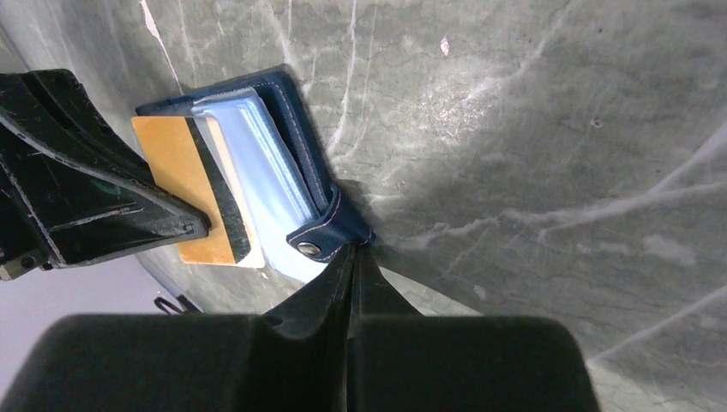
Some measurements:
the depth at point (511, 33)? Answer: about 0.071 m
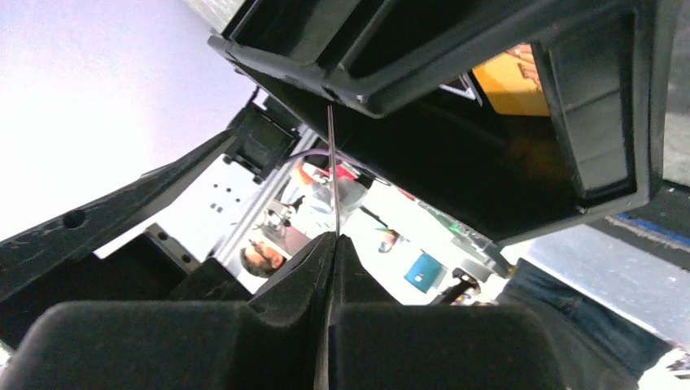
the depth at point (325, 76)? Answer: about 0.101 m
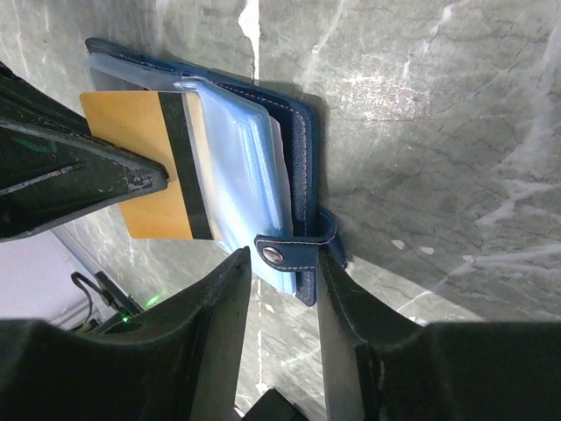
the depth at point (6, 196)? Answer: about 0.178 m
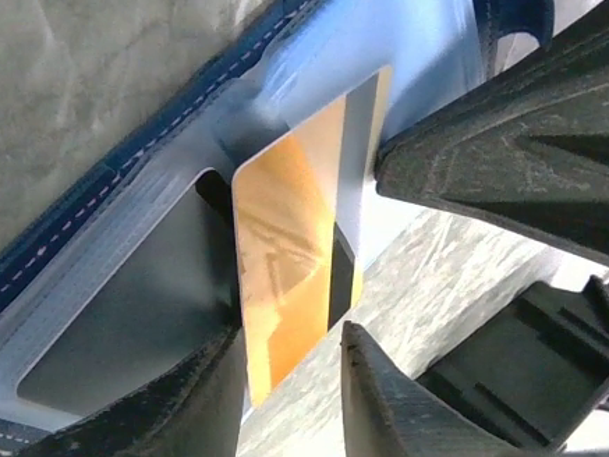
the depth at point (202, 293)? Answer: about 0.139 m
